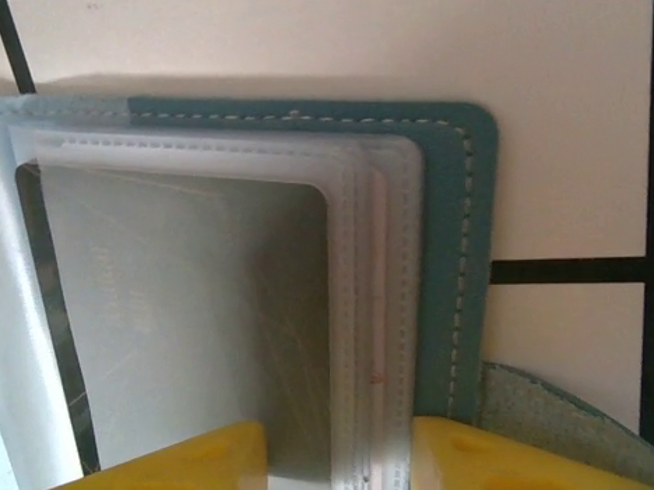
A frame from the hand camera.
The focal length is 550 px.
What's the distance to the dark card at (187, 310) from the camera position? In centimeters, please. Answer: Around 9.2 centimeters.
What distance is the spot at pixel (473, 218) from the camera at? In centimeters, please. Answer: Around 7.7 centimeters.
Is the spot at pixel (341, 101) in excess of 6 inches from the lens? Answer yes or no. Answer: No.
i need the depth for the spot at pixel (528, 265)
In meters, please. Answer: Around 0.080 meters.
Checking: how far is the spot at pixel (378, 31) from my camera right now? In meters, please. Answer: Around 0.075 meters.
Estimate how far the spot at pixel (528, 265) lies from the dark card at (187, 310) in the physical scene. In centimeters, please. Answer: Around 5.4 centimeters.
